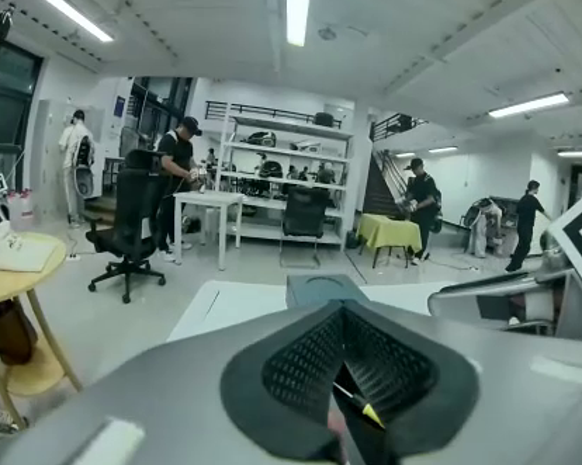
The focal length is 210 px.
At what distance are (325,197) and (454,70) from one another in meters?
2.57

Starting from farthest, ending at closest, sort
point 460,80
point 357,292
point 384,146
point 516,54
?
1. point 384,146
2. point 460,80
3. point 516,54
4. point 357,292

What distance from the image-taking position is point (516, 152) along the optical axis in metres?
2.78

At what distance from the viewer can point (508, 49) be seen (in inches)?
38.92

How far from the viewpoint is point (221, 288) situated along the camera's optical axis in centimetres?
55.2

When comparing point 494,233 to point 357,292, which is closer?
point 357,292

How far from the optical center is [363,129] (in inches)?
130.18

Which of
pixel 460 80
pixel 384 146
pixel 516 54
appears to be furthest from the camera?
pixel 384 146

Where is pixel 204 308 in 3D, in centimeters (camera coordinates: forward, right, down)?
(47.0, -19.3, 16.8)

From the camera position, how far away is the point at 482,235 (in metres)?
3.10

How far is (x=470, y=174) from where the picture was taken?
13.856ft

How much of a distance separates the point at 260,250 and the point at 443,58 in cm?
339.4

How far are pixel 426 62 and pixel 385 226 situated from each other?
2.28 metres

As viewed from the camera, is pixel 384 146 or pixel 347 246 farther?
pixel 384 146

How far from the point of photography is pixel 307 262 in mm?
2851

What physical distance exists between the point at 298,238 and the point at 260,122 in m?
1.86

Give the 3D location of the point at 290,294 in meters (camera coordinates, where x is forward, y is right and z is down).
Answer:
(0.461, -0.004, 0.133)

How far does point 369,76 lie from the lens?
2.68 m

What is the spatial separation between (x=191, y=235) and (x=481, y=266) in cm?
487.5

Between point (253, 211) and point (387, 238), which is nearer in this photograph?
point (387, 238)

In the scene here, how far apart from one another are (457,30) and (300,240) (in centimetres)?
364.5

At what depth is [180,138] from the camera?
87.67 inches

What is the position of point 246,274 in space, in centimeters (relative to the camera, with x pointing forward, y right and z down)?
(236.9, -48.3, 45.8)
